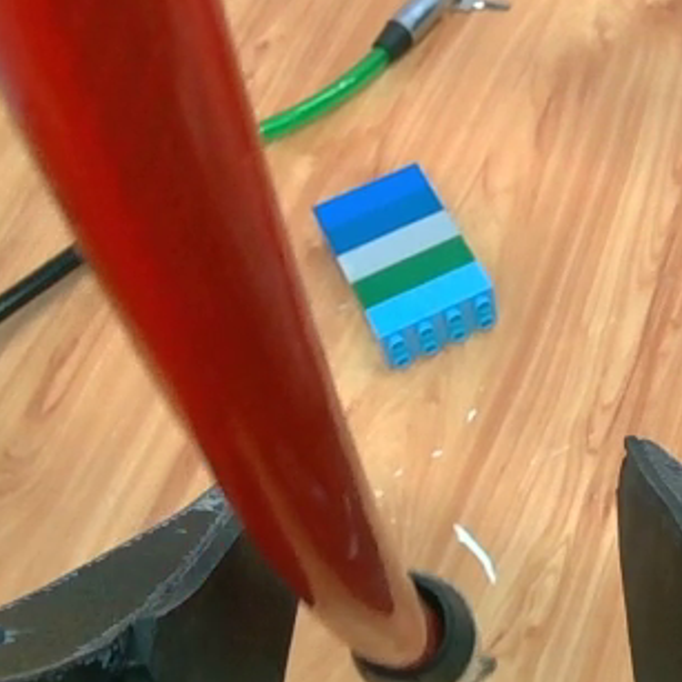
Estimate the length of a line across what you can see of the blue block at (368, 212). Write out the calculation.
Real span: about 6.4 cm
Edge pixels: (322, 233), (430, 185)
Span in the image = sqrt((430 - 322)^2 + (233 - 185)^2) = 118 px
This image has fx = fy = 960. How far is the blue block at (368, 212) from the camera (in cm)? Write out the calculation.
Depth = focal length * real span / span in the image = 960 * 6.4 / 118 = 52.1 cm
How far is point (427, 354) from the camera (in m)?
0.51
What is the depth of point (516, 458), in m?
0.47
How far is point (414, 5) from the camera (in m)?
0.62
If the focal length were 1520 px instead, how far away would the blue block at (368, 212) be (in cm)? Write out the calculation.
Depth = focal length * real span / span in the image = 1520 * 6.4 / 118 = 82.4 cm
